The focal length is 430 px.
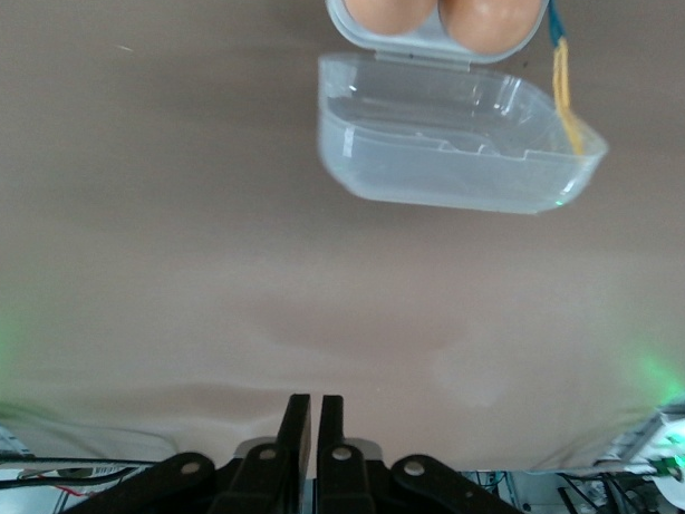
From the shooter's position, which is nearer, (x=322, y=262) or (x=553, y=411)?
(x=322, y=262)

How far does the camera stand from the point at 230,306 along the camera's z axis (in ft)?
1.284

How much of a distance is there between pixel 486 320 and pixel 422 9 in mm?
314

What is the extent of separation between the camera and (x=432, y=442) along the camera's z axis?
2.054 ft

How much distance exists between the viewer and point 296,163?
0.291 m

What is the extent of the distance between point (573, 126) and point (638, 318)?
351 mm

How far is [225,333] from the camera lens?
16.51 inches

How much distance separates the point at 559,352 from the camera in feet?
1.551

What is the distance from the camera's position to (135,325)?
1.330 feet

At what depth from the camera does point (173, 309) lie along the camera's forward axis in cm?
39.1

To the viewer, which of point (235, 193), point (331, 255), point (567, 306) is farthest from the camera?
point (567, 306)

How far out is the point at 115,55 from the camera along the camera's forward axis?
0.780 feet

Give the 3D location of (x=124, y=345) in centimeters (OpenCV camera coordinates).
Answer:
(-21.6, 8.7, 42.6)

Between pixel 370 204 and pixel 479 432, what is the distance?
445mm

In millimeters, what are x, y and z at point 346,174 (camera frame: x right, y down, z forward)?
(1, -28, 147)

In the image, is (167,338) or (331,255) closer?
(331,255)

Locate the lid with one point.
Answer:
(452, 142)

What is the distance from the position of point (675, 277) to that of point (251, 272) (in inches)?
15.01
